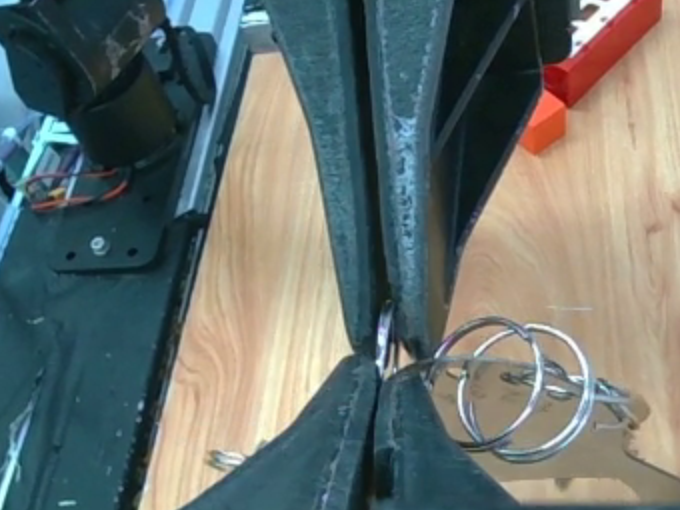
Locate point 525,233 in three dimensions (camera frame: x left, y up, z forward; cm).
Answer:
(-10.3, 1.2, 46.9)

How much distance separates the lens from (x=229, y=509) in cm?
8.6

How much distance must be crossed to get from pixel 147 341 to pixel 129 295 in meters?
0.04

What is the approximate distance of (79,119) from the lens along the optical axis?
1.688 ft

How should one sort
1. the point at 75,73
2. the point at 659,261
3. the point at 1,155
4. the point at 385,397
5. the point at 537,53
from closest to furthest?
the point at 385,397 → the point at 537,53 → the point at 659,261 → the point at 75,73 → the point at 1,155

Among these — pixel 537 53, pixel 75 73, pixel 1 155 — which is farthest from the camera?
pixel 1 155

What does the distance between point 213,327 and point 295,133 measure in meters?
0.14

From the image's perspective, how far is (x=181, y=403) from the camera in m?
0.46

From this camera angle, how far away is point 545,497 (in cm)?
38.1

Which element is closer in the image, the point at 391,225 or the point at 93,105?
the point at 391,225

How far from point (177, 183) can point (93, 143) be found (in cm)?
5.4

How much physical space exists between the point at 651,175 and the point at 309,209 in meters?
0.20

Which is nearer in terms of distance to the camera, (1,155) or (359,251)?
(359,251)

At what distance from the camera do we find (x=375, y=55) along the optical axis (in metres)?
0.14

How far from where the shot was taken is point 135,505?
17.43 inches

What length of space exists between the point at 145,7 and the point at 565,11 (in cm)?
35.1

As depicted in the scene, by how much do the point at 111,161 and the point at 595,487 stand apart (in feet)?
1.14

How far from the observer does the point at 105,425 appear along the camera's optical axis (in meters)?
0.46

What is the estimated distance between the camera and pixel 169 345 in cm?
48.9

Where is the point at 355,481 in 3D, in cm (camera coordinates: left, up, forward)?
(-0.2, -2.5, 9.6)

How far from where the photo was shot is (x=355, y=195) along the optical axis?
146 mm

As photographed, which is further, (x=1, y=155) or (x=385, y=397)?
(x=1, y=155)

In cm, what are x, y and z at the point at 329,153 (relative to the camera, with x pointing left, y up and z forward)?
(0.1, 1.7, 14.7)
